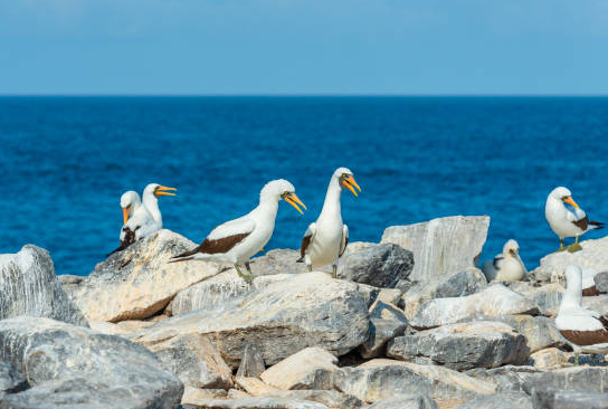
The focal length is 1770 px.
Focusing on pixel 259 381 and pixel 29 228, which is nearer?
pixel 259 381

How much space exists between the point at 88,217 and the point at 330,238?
4035 cm

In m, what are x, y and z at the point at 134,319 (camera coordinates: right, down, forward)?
(-2.11, 1.42, 22.05)

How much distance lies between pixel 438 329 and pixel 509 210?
46225 mm

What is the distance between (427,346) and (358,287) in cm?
172

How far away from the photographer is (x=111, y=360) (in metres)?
13.5

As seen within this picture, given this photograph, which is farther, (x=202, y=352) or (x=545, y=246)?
(x=545, y=246)

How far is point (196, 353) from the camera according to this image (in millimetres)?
16494

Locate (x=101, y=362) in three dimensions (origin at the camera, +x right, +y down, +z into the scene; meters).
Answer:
(-1.53, 1.20, 13.40)

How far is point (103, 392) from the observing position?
470 inches

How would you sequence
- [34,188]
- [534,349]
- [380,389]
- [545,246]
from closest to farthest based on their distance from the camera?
[380,389] → [534,349] → [545,246] → [34,188]

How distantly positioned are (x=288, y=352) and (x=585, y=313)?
3.81 m

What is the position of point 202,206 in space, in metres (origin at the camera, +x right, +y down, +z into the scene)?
(-3.77, 0.06, 66.05)

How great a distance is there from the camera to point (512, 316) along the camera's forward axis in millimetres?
19426

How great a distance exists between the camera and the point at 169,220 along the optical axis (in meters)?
58.7

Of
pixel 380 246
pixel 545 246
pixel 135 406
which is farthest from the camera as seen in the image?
pixel 545 246

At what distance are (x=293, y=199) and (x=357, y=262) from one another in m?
2.28

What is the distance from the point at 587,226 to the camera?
3320 cm

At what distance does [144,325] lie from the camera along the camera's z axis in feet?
69.9

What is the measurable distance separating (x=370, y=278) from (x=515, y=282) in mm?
3526

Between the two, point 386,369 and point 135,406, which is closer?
point 135,406

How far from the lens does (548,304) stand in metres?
22.9

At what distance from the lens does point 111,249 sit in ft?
167
